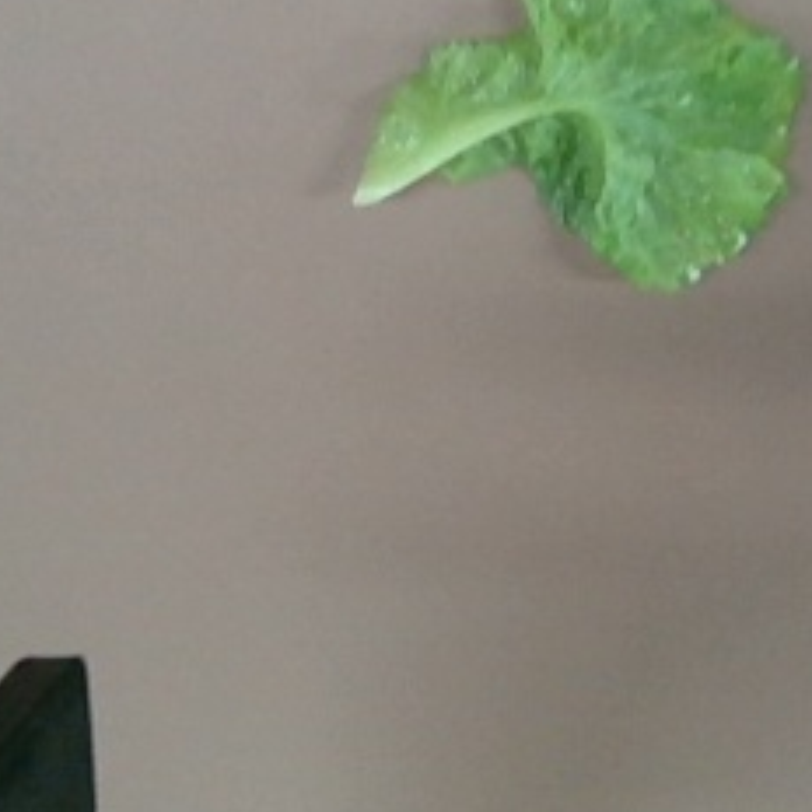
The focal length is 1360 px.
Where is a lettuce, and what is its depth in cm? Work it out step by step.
Location: (645, 106)
Edges: (432, 54), (785, 157)
Size in pixels = sqrt((785 - 432)**2 + (157 - 54)**2) = 368 px
True size ~ 14.2 cm
Distance from the camera = focal length * true size / size in pixels = 1360 * 14.2 / 368 = 52.5 cm
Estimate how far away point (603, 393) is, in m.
0.554
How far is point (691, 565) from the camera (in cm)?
57.6
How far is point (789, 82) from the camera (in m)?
0.523
